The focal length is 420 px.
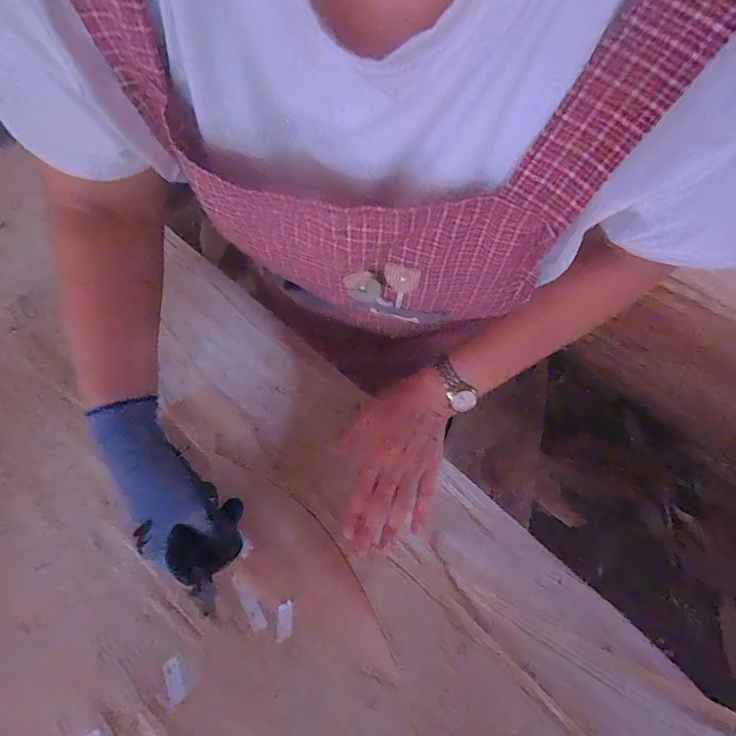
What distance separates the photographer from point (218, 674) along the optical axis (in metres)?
0.386

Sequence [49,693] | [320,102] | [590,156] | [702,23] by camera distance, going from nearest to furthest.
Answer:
1. [702,23]
2. [590,156]
3. [320,102]
4. [49,693]

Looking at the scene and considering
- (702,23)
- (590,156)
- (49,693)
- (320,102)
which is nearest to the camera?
(702,23)

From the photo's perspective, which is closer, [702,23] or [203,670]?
[702,23]

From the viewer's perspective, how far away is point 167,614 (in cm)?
40.7

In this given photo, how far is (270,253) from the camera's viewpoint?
0.902 feet

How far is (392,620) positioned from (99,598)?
0.291m

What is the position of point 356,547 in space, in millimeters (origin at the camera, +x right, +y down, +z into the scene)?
(-11, 177, 412)

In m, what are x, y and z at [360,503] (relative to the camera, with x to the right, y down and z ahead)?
(-0.008, 0.134, 0.414)

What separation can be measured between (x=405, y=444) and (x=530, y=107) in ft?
1.031

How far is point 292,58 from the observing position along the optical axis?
0.186 meters

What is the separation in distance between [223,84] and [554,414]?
1.250 metres

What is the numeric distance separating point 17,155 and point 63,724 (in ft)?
2.533

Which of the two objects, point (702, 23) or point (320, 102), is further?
point (320, 102)

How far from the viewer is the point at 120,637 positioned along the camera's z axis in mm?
399

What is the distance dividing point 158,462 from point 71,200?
8.84 inches

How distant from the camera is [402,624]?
409 millimetres

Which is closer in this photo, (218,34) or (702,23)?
(702,23)

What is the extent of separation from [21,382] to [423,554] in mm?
519

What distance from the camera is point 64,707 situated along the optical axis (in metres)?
0.373

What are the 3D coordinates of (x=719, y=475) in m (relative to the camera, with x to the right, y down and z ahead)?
(0.729, 0.222, 0.866)

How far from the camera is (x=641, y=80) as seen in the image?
0.151m

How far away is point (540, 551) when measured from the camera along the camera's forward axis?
18.61 inches
